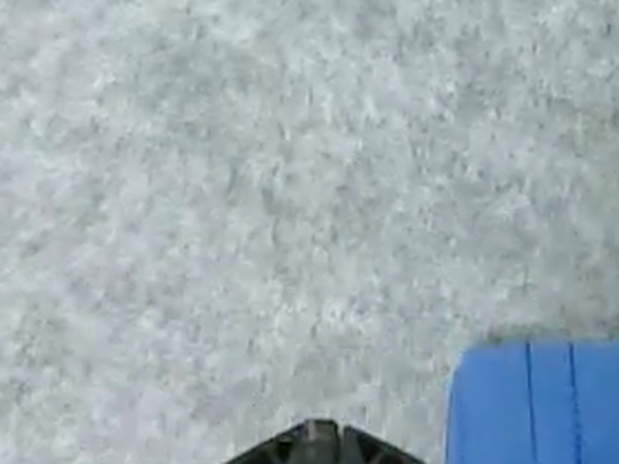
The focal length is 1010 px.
(1) what depth is the spot at pixel (x=396, y=120) at
In inches, please.
Solution: 6.5 in, roughly.
(2) If I'm looking through this camera, how far away is the spot at pixel (x=156, y=291)? In inches, please.
Solution: Estimated at 6.9 in.
(3) Guess how far the spot at pixel (x=225, y=351) is from the lens. In inches, please.
Solution: It's roughly 7.0 in from the lens.
(4) What's the distance to the spot at pixel (x=562, y=160) from the camera position? In inches, please.
Solution: About 6.5 in from the camera.
(5) Along the viewing direction, how far away is the spot at pixel (x=347, y=311)? In inches, please.
Solution: The spot at pixel (x=347, y=311) sits about 6.8 in away.
(6) quick q: the spot at pixel (x=16, y=127) under 9 in from the cam?
Solution: yep
